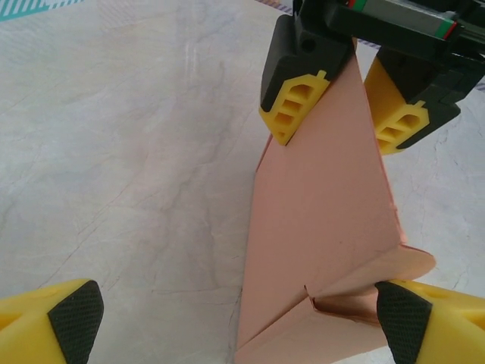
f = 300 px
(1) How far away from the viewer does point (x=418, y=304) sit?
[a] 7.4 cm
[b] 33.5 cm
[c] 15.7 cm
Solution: [a]
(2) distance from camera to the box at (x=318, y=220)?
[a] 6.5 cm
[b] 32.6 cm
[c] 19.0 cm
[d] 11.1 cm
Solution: [d]
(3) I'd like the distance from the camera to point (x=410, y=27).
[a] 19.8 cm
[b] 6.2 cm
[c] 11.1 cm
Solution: [c]
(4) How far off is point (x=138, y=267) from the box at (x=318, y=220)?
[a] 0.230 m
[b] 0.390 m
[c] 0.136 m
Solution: [c]
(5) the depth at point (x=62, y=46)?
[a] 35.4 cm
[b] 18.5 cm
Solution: [a]
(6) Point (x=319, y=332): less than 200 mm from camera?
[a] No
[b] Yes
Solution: [b]
